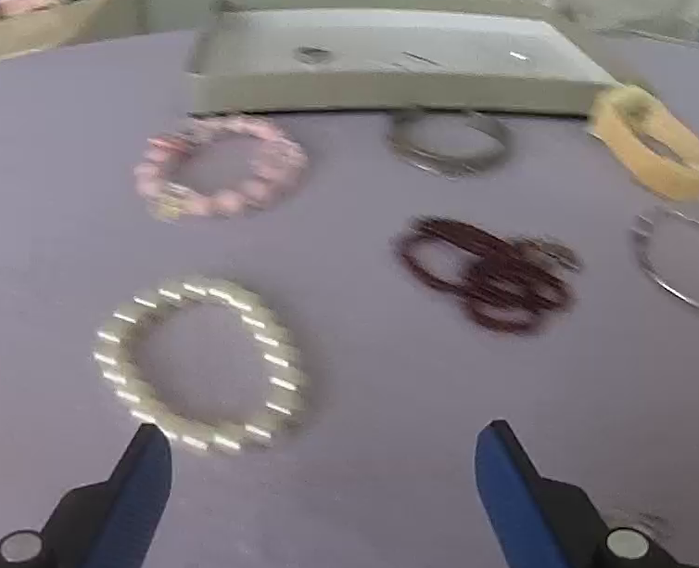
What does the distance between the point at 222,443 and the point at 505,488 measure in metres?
0.092

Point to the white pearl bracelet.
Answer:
(201, 366)

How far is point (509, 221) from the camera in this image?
0.824 ft

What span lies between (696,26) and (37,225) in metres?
0.944

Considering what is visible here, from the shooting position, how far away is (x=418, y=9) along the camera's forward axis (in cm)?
45.3

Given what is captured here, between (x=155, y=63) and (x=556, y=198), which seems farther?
(x=155, y=63)

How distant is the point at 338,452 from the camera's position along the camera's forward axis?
0.162 meters

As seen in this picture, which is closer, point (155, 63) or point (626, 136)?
point (626, 136)

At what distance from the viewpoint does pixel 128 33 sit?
0.717 m

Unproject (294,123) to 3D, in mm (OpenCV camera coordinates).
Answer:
(-30, -89, 309)

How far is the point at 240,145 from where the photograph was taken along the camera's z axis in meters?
0.288

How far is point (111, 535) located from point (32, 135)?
0.984ft

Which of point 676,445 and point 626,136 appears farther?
point 626,136

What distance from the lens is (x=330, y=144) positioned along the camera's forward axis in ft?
0.958

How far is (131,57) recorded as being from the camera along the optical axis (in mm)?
393

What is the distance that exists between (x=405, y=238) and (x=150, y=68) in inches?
10.07

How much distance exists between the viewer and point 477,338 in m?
0.199

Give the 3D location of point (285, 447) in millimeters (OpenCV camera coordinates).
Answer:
(-19, 48, 163)
